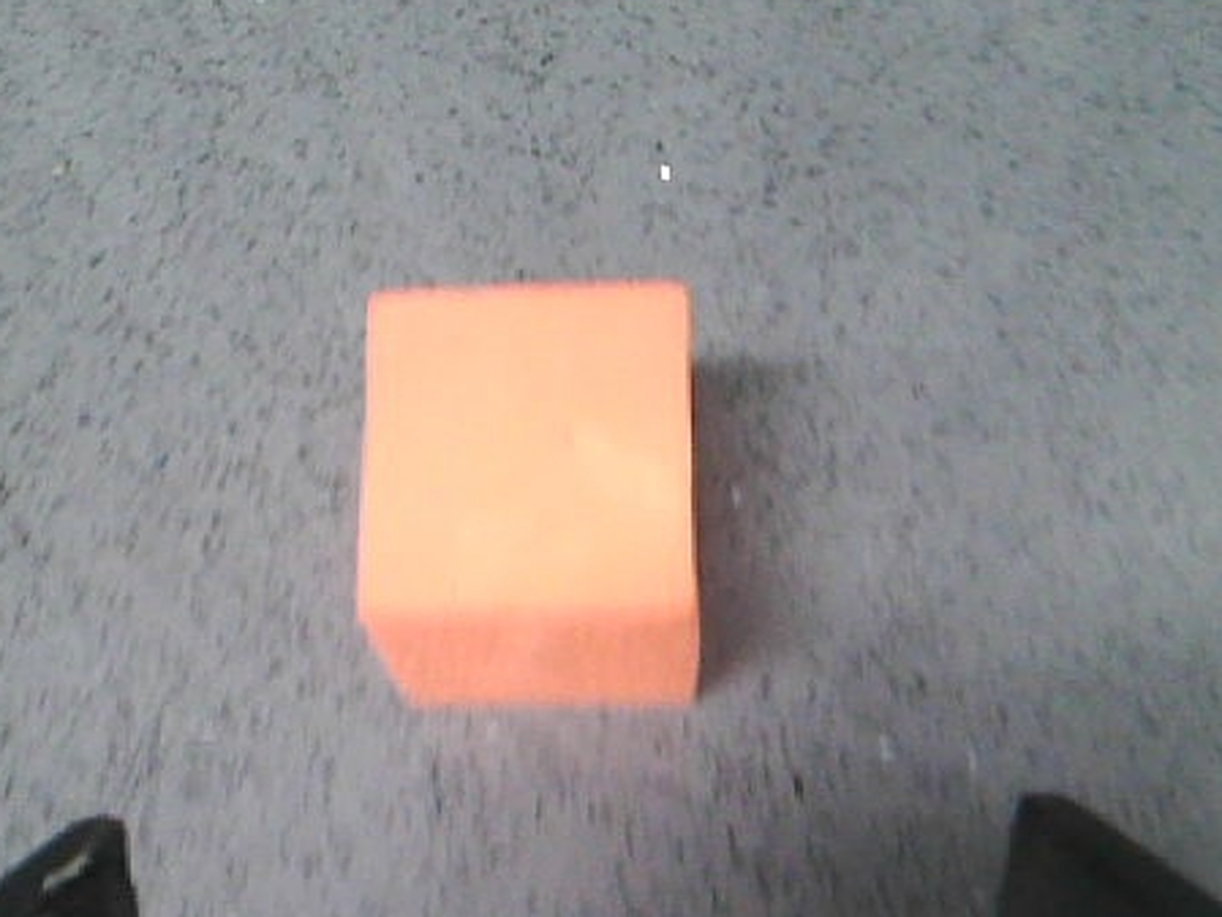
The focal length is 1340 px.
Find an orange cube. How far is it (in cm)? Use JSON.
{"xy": [529, 466], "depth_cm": 23.4}
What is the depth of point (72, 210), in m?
0.334
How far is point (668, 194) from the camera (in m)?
0.328
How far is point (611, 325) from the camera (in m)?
0.245
